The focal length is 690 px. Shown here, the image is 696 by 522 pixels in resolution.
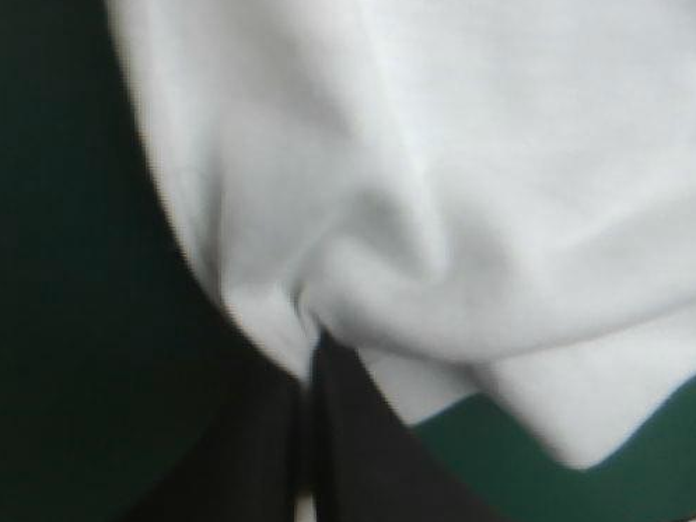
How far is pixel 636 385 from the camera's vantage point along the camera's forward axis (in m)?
0.140

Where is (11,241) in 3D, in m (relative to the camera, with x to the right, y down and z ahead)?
(-0.044, -0.003, 0.090)

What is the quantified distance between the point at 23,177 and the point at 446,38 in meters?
0.059

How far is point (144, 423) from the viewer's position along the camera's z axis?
11.3 centimetres

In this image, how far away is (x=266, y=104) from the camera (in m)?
0.092

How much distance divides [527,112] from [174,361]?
66 mm

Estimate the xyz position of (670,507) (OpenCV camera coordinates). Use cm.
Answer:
(7.3, 5.6, 17.0)

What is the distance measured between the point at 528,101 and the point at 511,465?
77 mm

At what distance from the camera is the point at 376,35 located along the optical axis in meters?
0.092

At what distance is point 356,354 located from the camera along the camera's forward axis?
109mm

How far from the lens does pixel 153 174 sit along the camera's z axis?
0.091 metres

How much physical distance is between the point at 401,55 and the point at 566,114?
0.094 feet

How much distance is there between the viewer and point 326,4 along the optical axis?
0.086 metres

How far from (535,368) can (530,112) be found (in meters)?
0.049

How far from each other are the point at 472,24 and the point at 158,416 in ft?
0.253

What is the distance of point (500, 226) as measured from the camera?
110mm

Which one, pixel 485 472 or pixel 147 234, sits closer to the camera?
pixel 147 234

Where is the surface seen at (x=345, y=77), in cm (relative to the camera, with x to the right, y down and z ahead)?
(0.0, -2.4, 9.1)

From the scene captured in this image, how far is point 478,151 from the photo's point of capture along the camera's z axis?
0.106m

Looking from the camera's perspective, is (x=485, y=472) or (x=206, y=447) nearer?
(x=206, y=447)
